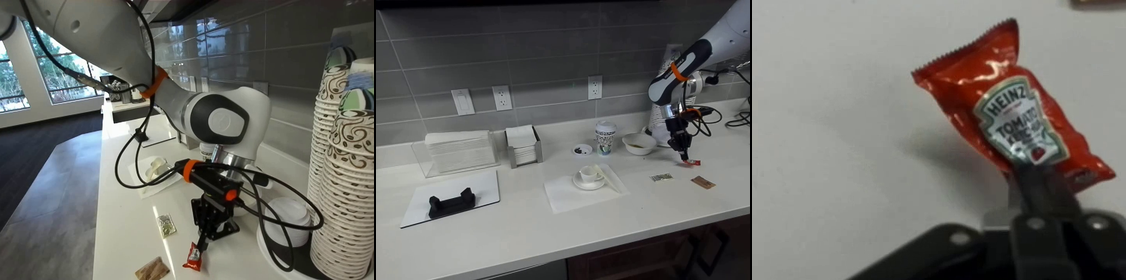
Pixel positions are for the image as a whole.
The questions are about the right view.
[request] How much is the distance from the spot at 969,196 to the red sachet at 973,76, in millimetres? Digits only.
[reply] 49
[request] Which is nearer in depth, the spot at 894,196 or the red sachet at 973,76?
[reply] red sachet at 973,76
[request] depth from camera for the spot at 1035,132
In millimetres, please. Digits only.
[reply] 163
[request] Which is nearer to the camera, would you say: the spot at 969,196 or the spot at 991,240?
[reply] spot at 991,240
